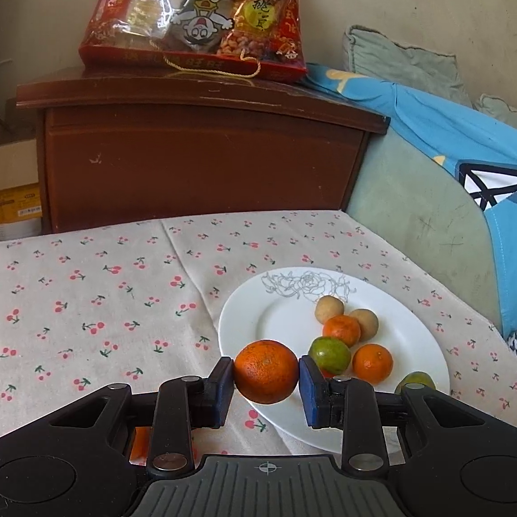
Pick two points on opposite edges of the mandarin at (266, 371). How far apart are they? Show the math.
True size ~ 2.8 cm
Endpoints: (266, 339), (266, 404)
Apparent size = 404 - 339 = 65 px
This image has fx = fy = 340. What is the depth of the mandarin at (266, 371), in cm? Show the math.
Depth = focal length * true size / apparent size = 340 * 2.8 / 65 = 14.6 cm
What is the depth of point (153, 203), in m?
0.383
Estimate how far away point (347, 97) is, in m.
0.496
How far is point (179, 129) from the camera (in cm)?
34.1
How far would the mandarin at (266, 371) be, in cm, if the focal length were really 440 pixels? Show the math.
Depth = focal length * true size / apparent size = 440 * 2.8 / 65 = 19.0 cm
